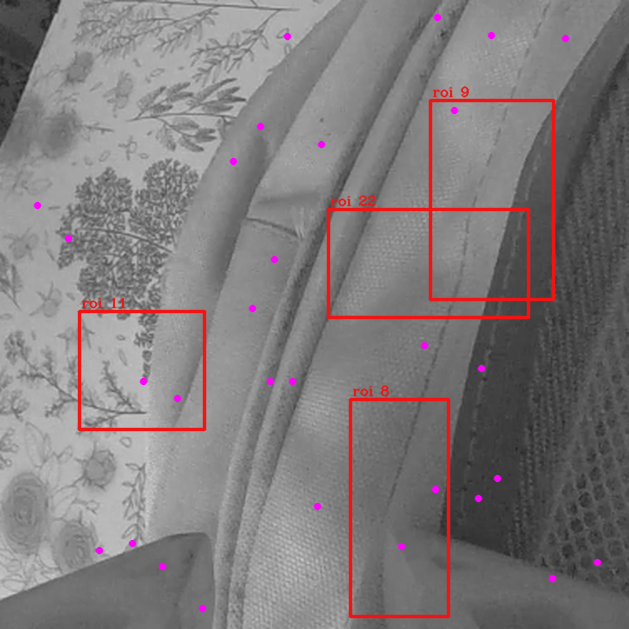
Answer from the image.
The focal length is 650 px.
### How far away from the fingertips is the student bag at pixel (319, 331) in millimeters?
46

